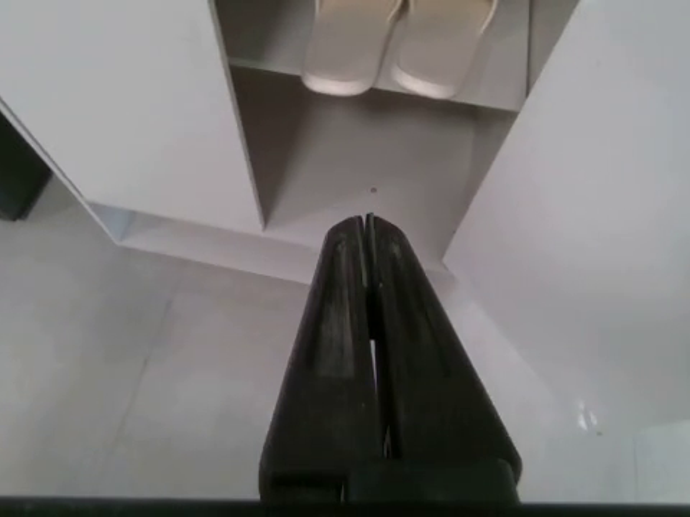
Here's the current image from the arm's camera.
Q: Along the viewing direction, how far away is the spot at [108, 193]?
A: I'd estimate 69 centimeters.
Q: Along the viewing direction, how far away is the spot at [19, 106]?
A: I'd estimate 55 centimeters.
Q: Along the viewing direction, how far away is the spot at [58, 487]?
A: I'd estimate 63 centimeters.
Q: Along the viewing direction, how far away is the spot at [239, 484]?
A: I'd estimate 63 centimeters.
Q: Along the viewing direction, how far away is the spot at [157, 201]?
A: I'd estimate 68 centimeters.
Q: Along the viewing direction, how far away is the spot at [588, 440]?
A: I'd estimate 63 centimeters.
